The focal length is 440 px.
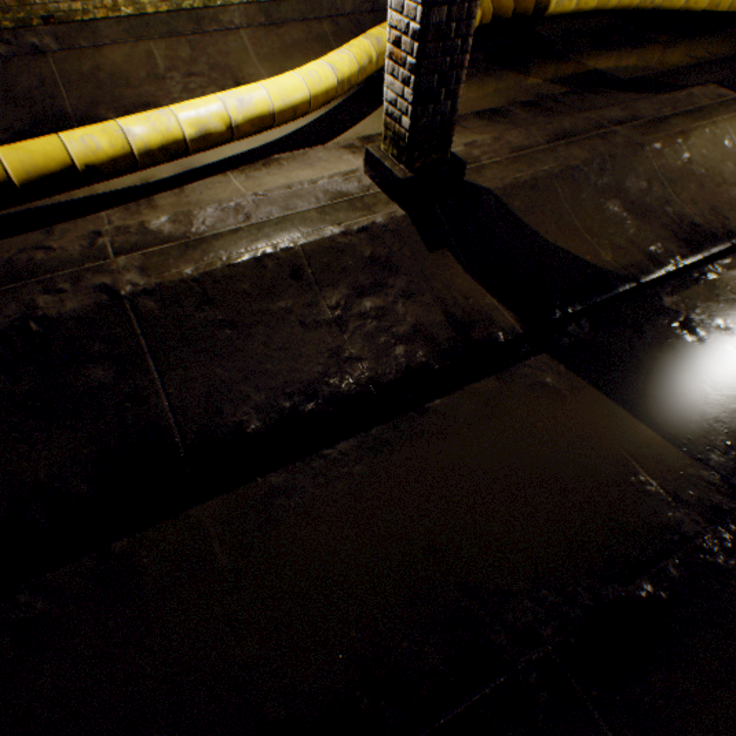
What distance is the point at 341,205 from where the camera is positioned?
371 centimetres

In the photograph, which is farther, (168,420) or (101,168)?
(101,168)

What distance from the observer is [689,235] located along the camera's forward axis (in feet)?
13.8

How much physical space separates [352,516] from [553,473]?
1286mm

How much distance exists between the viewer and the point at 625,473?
9.06 feet

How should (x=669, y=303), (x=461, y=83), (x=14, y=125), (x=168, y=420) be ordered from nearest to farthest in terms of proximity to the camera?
(x=168, y=420)
(x=461, y=83)
(x=669, y=303)
(x=14, y=125)

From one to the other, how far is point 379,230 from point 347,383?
4.44ft

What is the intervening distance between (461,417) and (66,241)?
315cm

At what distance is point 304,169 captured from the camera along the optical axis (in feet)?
15.4

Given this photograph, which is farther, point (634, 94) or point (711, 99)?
point (634, 94)

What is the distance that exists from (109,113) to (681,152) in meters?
6.47

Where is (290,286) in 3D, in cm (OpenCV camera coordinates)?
(-57, -59, 327)

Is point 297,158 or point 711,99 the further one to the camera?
point 711,99

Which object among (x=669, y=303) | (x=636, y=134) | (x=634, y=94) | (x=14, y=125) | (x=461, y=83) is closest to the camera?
(x=461, y=83)

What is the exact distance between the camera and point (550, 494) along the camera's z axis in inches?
104

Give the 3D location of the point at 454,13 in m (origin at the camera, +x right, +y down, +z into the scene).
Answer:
(0.55, -2.26, 2.97)

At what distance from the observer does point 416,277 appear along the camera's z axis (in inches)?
140

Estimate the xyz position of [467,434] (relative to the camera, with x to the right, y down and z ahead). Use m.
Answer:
(0.65, 0.45, 2.90)

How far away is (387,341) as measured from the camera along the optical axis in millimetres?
3210

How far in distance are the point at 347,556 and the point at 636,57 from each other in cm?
946

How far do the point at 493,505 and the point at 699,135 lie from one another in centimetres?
482

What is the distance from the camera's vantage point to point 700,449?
2902 mm

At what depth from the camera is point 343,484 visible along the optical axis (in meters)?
2.64
